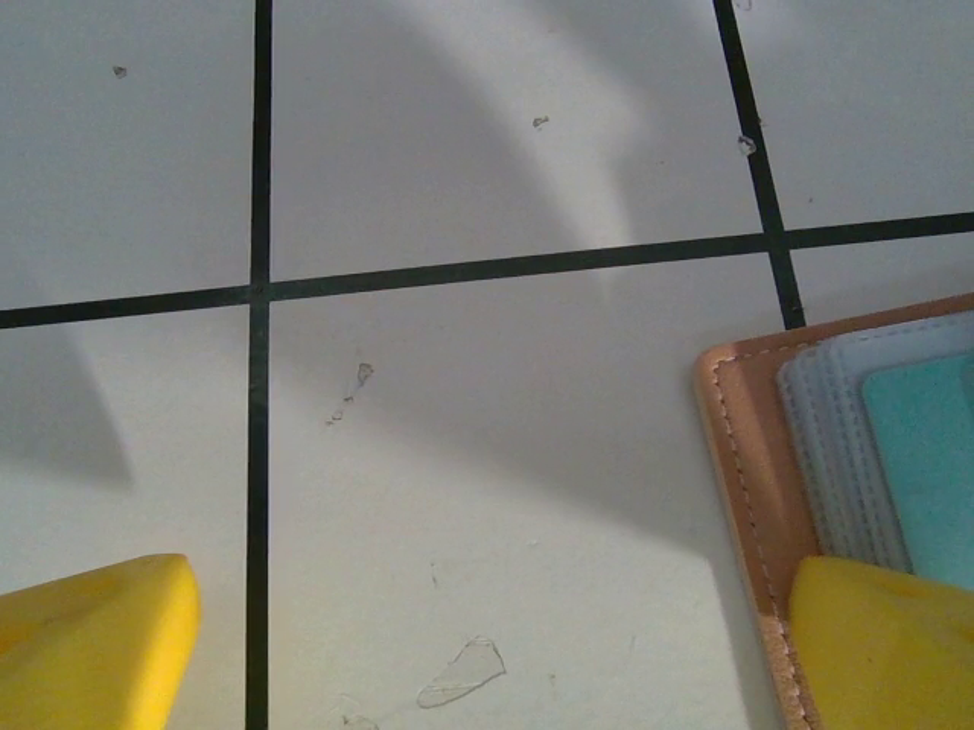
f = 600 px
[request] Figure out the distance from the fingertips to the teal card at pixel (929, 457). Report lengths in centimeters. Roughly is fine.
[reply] about 7 cm
